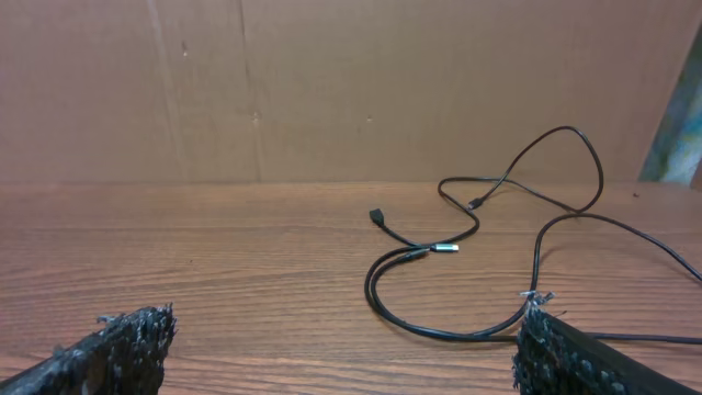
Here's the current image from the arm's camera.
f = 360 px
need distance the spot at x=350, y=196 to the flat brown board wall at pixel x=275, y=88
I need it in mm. 212
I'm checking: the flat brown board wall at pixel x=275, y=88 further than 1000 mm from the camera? No.
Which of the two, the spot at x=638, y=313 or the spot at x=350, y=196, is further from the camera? spot at x=350, y=196
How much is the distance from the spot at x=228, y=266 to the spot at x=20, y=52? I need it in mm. 519
